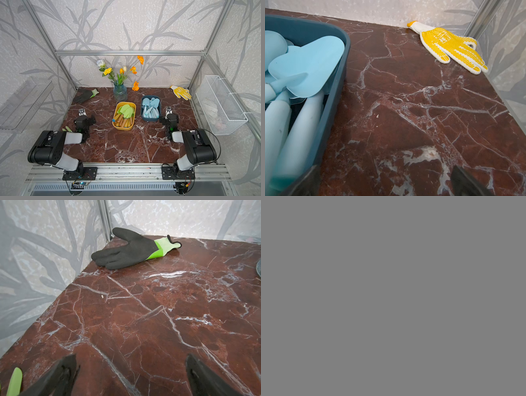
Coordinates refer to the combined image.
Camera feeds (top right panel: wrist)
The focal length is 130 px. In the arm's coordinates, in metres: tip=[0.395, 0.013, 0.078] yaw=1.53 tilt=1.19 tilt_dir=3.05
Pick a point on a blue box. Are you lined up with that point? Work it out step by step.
Blue box: at (291, 23)
Spot straight below the gripper: (377, 188)
Gap right in the picture ≈ -0.155 m
Gap up in the picture ≈ 0.195 m
Picture right, in the arm's axes = (cos(yaw), sin(yaw)) = (cos(1.53), sin(1.53)) = (0.041, 0.999)
Picture up, in the arm's axes = (-sin(yaw), cos(yaw)) = (-0.999, 0.041)
Move = gap right · picture right + gap up · picture up = -0.155 · (0.041, 0.999) + 0.195 · (-0.999, 0.041) = (-0.201, -0.147) m
Goal = tip + move = (0.395, 0.013) + (-0.201, -0.147) = (0.194, -0.134) m
Distance to move = √((-0.201)² + (-0.147)²) = 0.249 m
Lined up (within 0.02 m)? 0.249 ≥ 0.02, so no
